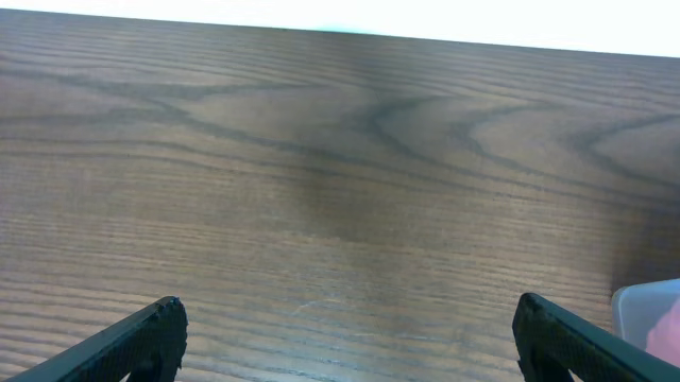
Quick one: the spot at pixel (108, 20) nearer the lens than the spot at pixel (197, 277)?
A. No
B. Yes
A. No

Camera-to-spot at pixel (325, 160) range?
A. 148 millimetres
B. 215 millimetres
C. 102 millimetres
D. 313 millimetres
D. 313 millimetres

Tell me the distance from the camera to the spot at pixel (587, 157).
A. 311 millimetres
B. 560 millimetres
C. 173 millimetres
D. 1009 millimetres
A. 311 millimetres

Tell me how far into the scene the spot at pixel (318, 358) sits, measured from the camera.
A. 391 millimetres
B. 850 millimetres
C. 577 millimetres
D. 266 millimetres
D. 266 millimetres

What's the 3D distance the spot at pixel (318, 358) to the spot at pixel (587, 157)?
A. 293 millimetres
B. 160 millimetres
A. 293 millimetres

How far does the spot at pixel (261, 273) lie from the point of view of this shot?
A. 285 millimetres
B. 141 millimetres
A. 285 millimetres

